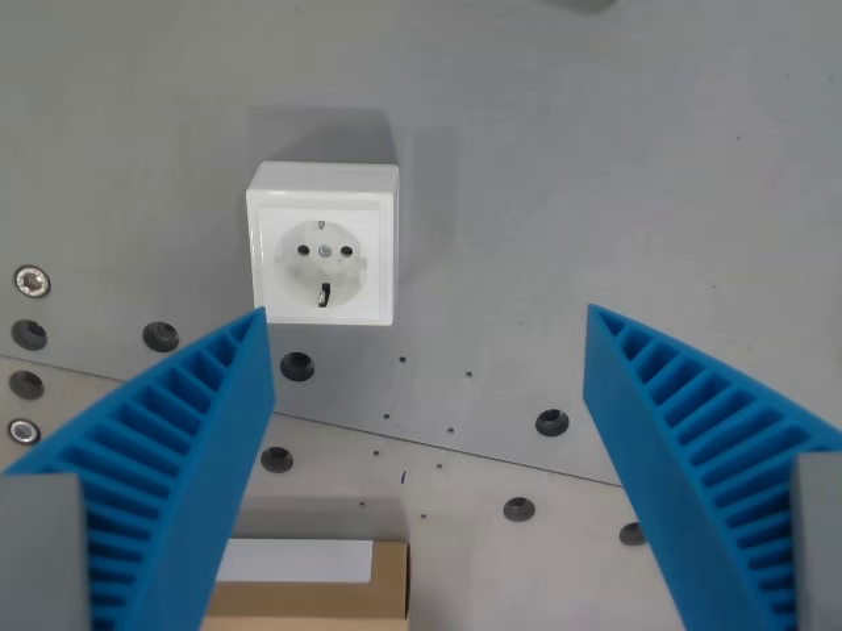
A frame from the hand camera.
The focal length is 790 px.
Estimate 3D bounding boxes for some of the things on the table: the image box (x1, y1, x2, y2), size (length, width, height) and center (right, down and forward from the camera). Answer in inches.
1. white power socket: [246, 162, 399, 325], [2.4, 2.4, 1.8], [-1.6, -1.4, 14.1] in

